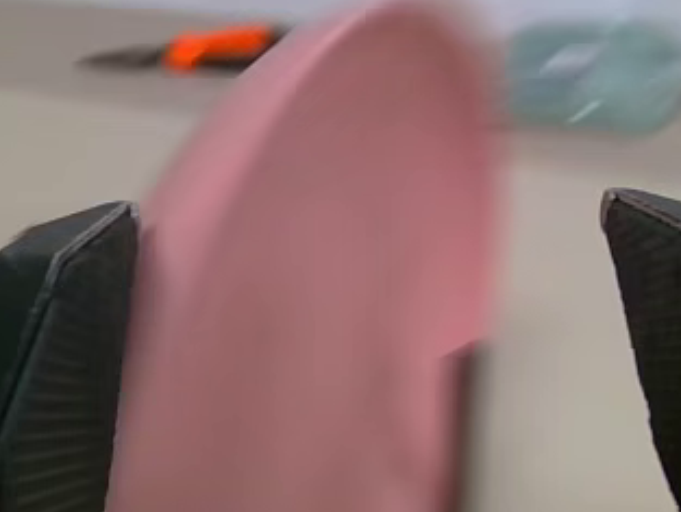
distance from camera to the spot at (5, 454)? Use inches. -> 2.4 in
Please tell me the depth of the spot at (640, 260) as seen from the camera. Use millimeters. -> 95 mm
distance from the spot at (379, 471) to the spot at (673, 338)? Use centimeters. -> 12.9 cm
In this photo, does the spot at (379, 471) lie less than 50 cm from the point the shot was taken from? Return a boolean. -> true
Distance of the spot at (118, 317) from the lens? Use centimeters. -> 8.8 cm
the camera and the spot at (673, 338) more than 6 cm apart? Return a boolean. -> true
